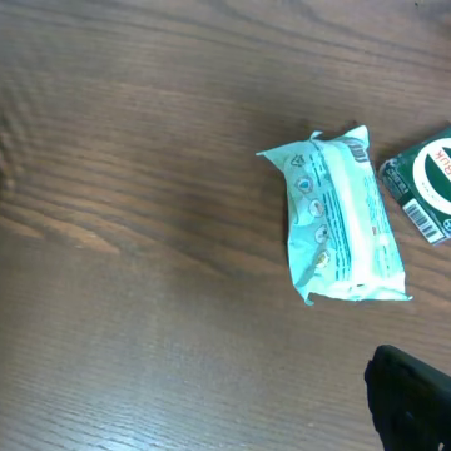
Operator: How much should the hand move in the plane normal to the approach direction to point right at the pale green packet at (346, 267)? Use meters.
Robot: right 0.109, down 0.059
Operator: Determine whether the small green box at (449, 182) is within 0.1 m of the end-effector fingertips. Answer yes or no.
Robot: no
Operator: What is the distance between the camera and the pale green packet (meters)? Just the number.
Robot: 0.247
